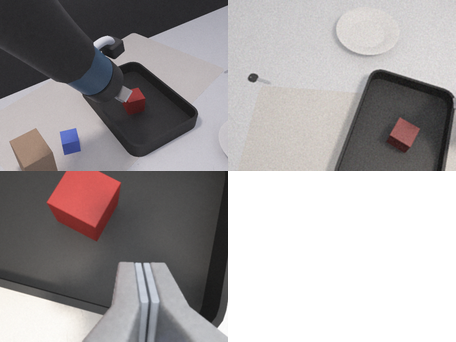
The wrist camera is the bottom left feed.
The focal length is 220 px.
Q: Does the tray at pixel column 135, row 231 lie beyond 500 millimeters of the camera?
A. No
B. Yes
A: A
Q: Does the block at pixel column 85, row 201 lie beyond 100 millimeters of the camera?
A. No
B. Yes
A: B
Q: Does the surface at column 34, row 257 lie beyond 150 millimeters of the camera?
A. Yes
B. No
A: A
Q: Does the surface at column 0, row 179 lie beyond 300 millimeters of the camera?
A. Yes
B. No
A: B
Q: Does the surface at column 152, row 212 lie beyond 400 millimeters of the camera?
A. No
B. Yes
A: A
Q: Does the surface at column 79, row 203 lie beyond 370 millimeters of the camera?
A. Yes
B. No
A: B
